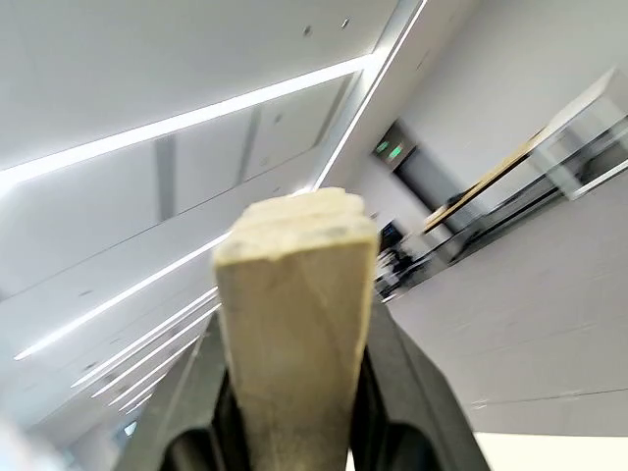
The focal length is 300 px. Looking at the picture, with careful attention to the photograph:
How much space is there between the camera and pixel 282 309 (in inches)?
2.17

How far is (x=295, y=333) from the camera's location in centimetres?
5.6

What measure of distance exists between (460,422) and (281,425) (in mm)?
35

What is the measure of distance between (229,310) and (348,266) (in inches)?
0.92

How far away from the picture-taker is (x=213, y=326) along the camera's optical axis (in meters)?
0.069

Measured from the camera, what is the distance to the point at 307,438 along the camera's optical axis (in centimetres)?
6.4

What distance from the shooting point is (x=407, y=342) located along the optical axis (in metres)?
0.065

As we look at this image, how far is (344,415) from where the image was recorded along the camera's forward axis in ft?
0.205

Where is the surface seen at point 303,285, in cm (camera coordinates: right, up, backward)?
(-0.1, -0.5, -5.4)

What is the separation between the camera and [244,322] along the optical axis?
56 mm

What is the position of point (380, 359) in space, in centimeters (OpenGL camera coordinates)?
(1.4, -2.1, -6.1)

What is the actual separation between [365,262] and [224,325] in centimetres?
2.9

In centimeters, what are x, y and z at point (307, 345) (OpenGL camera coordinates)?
(-0.1, -1.7, -5.7)

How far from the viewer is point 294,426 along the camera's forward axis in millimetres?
62

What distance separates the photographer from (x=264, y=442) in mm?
63

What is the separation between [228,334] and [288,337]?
0.038 feet
